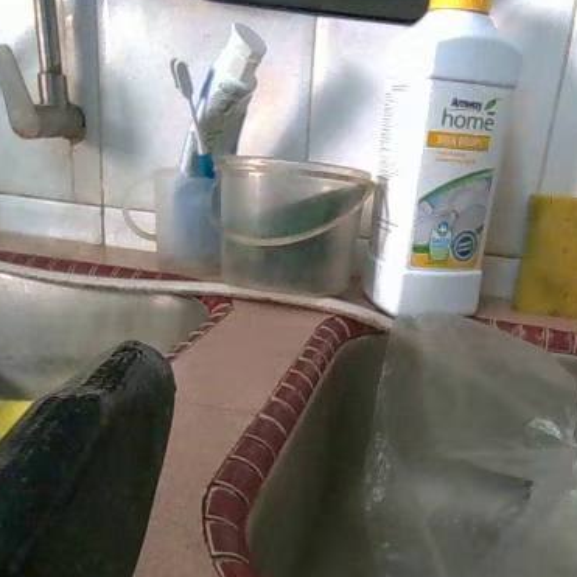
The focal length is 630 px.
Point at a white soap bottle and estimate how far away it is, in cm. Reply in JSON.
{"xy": [453, 69], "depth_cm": 39.3}
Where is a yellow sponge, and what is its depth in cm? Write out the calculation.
Location: (570, 229)
Endpoints: (557, 315), (576, 198)
Apparent size = sqrt((576 - 557)^2 + (315 - 198)^2) = 119 px
Actual size ≈ 9.0 cm
Depth = focal length * actual size / apparent size = 630 * 9.0 / 119 = 47.6 cm
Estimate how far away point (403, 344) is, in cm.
43.8
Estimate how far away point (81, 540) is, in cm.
6.5
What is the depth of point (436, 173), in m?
0.416
